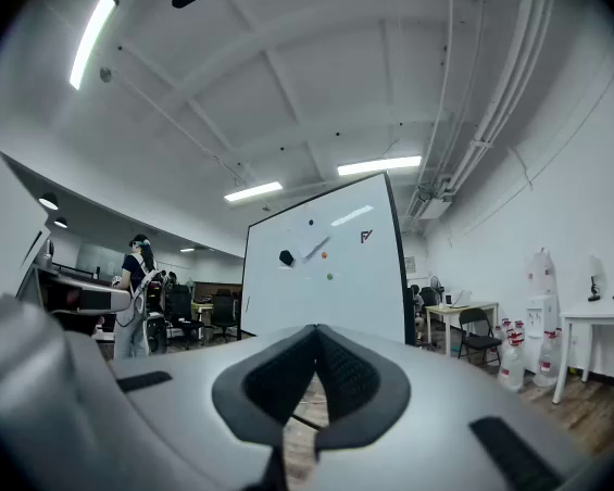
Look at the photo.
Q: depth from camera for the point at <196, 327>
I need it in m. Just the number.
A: 3.0
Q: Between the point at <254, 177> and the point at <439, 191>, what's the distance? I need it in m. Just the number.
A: 4.4
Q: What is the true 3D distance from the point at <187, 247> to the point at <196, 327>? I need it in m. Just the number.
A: 3.1
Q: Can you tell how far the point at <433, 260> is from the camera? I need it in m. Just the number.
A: 4.3
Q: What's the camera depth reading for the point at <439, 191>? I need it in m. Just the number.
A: 2.8
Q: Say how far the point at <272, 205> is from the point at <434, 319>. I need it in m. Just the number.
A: 5.6
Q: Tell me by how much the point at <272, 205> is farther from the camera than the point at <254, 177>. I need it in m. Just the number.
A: 0.8
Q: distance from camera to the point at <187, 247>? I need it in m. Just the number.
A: 4.9
